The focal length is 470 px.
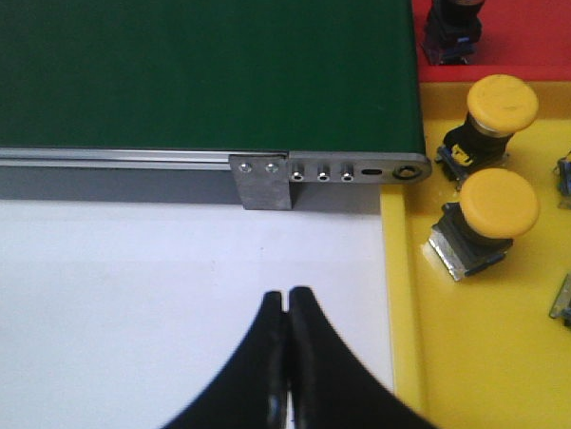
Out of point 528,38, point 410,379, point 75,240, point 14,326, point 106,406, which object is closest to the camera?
point 410,379

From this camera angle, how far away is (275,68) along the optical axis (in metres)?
0.290

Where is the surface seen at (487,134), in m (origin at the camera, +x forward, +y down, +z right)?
(0.268, -0.046, 0.116)

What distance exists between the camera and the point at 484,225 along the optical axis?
23.3cm

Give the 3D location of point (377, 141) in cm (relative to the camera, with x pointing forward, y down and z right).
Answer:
(26.4, -4.1, 5.2)

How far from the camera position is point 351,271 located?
0.306m

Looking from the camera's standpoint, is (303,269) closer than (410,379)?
No

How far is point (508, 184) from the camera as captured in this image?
239 millimetres

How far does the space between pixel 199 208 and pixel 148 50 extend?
0.358 ft

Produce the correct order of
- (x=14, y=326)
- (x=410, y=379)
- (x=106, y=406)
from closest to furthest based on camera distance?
1. (x=410, y=379)
2. (x=106, y=406)
3. (x=14, y=326)

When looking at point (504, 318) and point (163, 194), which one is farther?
point (163, 194)

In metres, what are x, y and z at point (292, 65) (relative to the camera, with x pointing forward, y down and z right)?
(0.291, -0.093, 0.004)

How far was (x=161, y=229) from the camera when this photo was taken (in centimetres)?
32.5

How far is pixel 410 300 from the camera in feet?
0.896

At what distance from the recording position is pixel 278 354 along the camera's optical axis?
0.085 metres

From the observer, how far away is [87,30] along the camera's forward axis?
1.010ft

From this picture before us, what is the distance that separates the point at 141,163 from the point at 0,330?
0.142 m

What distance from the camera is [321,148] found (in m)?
0.263

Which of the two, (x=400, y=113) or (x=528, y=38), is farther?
(x=528, y=38)

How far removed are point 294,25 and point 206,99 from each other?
0.260 ft

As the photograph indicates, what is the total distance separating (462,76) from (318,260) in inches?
6.40

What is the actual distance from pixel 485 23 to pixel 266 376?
0.395m

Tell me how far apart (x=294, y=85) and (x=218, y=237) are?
0.113 metres
